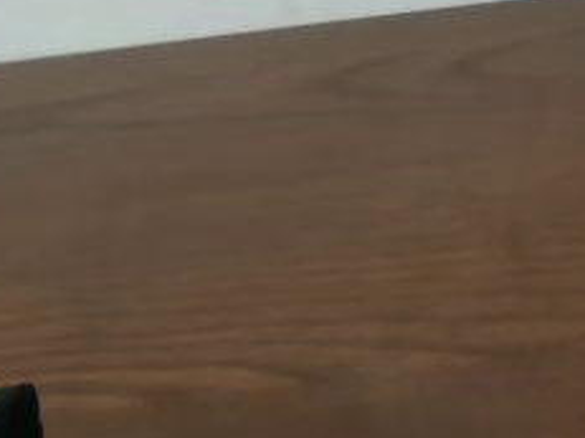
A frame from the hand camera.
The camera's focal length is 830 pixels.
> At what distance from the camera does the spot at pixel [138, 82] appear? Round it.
58 centimetres
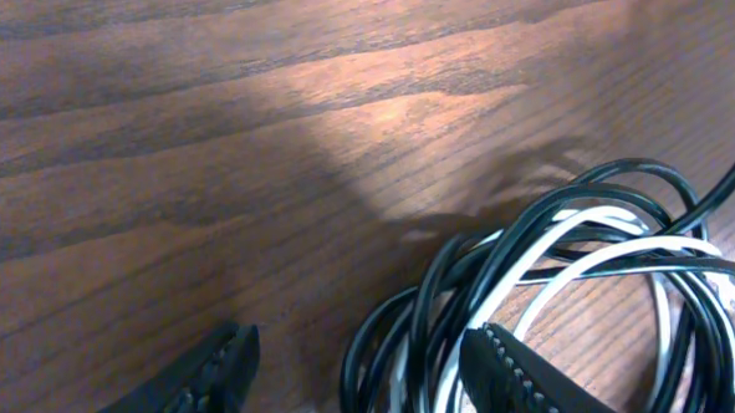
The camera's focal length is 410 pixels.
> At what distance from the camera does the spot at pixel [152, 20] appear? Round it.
10 centimetres
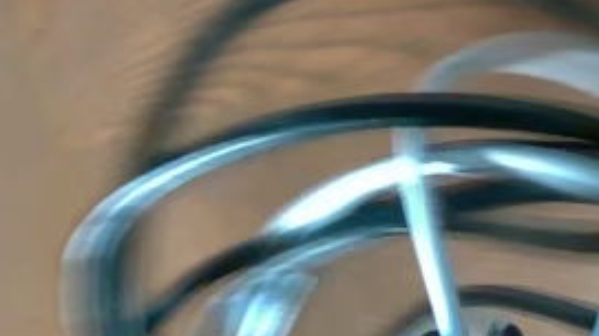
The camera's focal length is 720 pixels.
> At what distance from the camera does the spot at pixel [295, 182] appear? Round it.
45 centimetres
